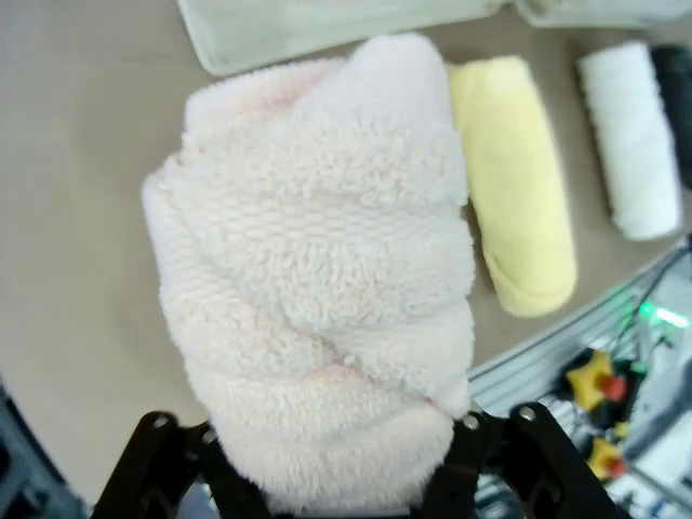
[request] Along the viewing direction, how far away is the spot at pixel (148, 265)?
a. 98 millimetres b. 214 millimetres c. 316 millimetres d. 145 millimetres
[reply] c
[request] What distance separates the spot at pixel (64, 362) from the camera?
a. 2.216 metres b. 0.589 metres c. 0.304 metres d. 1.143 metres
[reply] c
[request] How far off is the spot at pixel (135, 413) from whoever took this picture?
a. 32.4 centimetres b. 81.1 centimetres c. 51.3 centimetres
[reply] a
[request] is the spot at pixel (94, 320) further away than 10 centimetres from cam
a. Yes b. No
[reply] a
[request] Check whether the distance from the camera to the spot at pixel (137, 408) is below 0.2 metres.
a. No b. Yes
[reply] a
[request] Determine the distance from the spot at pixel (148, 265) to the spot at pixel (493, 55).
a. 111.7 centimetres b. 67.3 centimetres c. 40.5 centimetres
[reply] c
